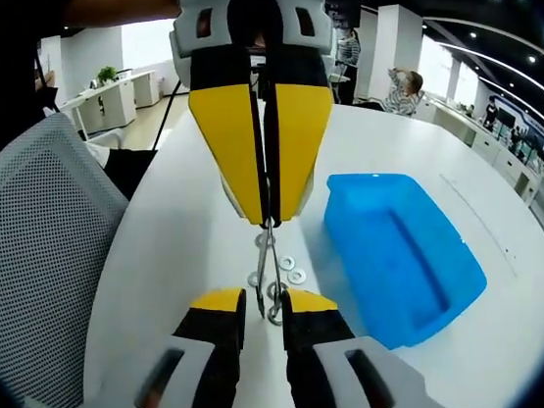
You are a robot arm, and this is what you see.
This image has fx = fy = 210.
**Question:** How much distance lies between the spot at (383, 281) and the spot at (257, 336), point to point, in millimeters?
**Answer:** 96 millimeters or so.

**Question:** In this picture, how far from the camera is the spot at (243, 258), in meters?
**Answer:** Looks like 0.182 meters.

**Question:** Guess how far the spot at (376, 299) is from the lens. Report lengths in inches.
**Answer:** Maybe 4.8 inches.

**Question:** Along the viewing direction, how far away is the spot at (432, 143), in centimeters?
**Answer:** That's 50.2 centimeters.

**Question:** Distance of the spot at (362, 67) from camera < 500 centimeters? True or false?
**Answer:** true

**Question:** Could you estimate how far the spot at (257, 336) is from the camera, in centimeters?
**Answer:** Close to 12.9 centimeters.

